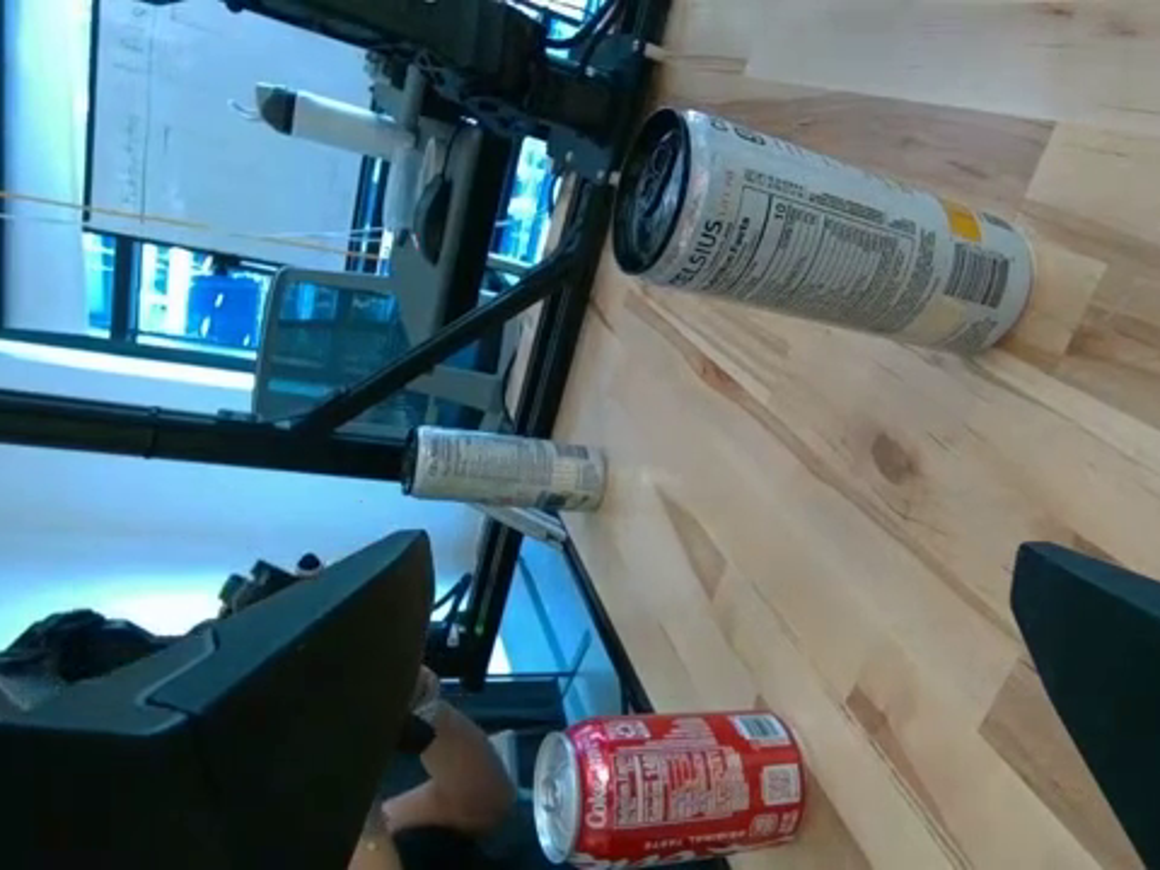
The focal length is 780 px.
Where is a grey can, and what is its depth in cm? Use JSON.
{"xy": [757, 225], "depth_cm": 24.9}
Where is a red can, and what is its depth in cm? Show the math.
Position in the image: (665, 789)
Endpoints: (534, 795), (804, 784)
Span in pixels = √((804 - 534)² + (795 - 784)²) = 270 px
Actual span ≈ 13.1 cm
Depth = focal length × actual span / span in pixels = 780 × 13.1 / 270 = 37.8 cm
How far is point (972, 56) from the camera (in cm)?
34.7
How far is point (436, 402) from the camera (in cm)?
153.5
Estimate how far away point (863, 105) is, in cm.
41.1
